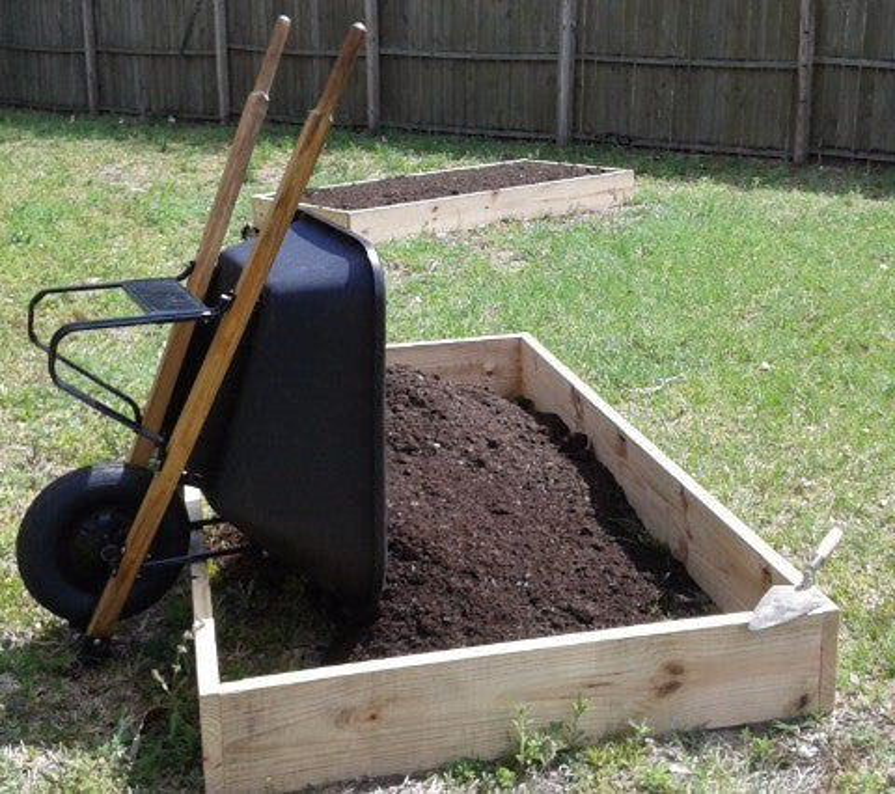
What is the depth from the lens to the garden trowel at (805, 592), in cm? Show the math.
Opposite edges: (748, 626), (842, 534)
Physical span across the line of sight ≈ 32.3 cm
Apparent span = √((842 − 748)² + (626 − 534)²) = 132 px
Focal length ≈ 1350 px
Depth = focal length × physical span / apparent span = 1350 × 32.3 / 132 = 330.3 cm
